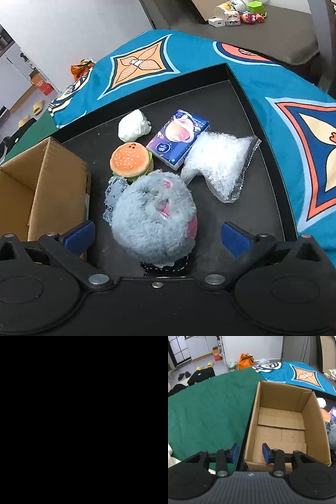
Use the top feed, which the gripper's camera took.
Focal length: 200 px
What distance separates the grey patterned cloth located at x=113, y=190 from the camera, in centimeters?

23.8 cm

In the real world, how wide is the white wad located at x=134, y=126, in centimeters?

4.8 cm

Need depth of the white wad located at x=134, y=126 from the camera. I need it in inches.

10.7 in

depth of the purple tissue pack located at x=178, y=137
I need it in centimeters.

23.6 cm

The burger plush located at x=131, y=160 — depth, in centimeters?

24.2 cm

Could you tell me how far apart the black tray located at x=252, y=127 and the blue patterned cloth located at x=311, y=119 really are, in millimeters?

87 mm

